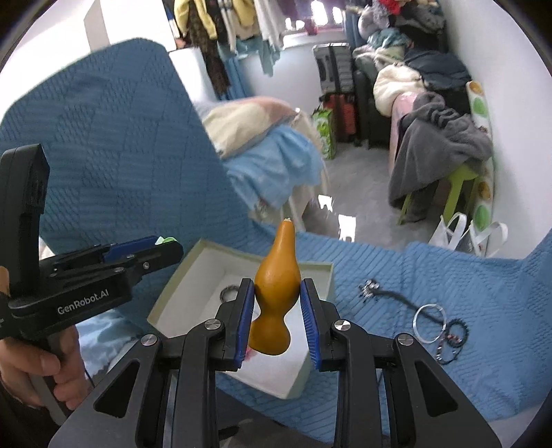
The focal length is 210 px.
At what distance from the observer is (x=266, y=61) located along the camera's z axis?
4.302ft

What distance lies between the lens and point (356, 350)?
0.062 m

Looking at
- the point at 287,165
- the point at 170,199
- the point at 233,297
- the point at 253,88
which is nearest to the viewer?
the point at 170,199

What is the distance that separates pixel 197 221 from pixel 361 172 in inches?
46.60

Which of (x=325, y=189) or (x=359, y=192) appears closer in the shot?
(x=325, y=189)

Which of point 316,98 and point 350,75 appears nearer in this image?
point 350,75

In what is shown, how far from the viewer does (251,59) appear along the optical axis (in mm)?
1750

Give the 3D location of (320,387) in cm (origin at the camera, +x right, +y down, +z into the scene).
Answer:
(6.7, 22.8, 23.9)

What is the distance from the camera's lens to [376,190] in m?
1.106

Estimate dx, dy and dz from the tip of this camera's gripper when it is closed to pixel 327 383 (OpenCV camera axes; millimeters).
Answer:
(77, 186, 112)

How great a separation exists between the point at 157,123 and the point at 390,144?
120.4cm

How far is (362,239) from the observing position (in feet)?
2.990

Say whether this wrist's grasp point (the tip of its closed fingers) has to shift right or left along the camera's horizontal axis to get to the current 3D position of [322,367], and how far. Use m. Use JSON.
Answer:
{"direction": "right", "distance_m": 0.017}

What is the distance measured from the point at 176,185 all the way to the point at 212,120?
257 mm

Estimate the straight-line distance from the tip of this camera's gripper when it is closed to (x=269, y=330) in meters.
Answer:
0.027

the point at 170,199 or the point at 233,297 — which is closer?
the point at 170,199

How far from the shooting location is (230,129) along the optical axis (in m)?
0.468

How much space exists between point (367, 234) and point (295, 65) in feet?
6.036

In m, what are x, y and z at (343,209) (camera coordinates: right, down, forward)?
(0.365, -0.109, 1.072)

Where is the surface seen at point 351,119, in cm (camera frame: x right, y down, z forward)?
(59.1, -84.7, 138.3)

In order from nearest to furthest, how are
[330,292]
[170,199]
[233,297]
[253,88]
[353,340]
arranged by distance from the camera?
[353,340], [330,292], [170,199], [233,297], [253,88]

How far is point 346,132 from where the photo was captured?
58.54 inches

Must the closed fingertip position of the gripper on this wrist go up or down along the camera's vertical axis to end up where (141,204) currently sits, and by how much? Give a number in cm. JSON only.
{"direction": "up", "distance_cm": 7.7}

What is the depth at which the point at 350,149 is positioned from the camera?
4.893 feet

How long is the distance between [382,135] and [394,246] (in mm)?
922

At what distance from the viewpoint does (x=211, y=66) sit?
1.237 meters

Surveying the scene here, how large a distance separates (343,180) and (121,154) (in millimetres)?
1216
